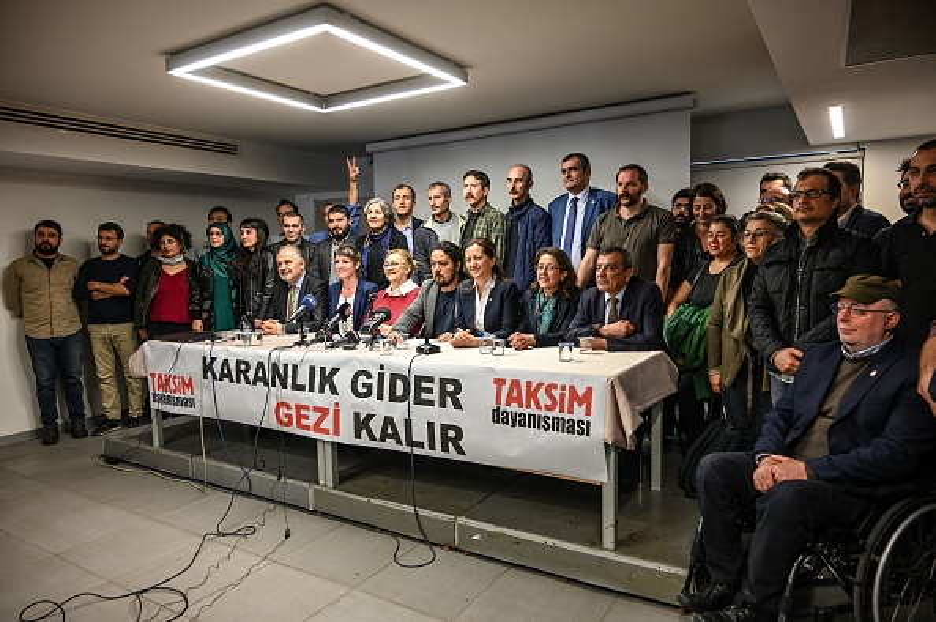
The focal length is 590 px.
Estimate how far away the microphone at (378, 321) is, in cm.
343.1
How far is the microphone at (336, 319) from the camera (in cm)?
383.0
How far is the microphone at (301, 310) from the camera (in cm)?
365.5
